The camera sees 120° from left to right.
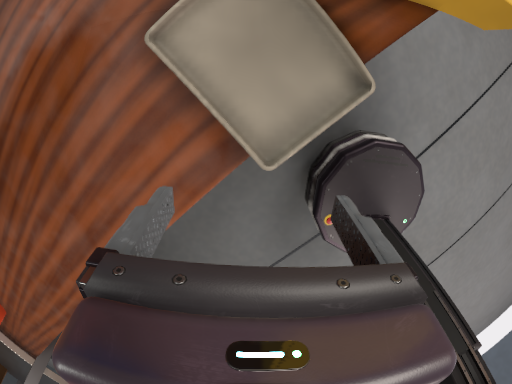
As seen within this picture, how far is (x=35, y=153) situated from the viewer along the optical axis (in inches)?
9.06

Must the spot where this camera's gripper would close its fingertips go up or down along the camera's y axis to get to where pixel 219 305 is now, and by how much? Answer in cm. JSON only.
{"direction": "down", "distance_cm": 2.2}

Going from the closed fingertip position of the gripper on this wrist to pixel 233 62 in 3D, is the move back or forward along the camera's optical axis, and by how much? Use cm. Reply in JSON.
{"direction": "forward", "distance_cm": 3.7}

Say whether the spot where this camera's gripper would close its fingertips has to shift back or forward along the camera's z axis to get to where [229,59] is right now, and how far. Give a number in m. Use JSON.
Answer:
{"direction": "forward", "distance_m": 0.036}

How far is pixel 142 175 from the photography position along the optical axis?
0.25 m

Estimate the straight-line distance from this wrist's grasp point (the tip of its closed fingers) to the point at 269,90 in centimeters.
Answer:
11.5

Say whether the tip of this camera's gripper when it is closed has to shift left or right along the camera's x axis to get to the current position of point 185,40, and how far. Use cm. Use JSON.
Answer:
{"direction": "left", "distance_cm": 6.4}

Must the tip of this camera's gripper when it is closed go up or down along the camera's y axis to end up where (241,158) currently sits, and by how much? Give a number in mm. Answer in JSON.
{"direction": "up", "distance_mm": 42}

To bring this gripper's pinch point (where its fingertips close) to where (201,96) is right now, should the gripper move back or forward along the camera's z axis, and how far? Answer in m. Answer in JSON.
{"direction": "forward", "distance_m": 0.036}

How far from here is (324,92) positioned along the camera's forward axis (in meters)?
0.21

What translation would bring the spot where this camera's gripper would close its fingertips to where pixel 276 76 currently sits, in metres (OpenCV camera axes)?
(0.020, -0.115, 0.044)

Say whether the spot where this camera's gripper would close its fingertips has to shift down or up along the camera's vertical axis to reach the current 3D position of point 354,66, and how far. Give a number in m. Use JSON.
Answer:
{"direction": "up", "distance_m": 0.128}

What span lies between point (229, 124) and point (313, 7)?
0.444 ft

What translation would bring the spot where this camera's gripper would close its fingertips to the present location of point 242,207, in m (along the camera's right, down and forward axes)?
(-0.065, 0.067, 1.021)

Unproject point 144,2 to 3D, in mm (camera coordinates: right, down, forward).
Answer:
(-110, -187, 171)

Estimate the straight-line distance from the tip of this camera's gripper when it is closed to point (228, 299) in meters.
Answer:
0.10

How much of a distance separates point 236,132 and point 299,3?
0.14 metres

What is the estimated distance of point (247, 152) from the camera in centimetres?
22.5

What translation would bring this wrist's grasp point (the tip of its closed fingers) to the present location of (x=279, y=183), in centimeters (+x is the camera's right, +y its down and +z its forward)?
(11.1, -4.8, 97.1)

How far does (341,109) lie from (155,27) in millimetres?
188
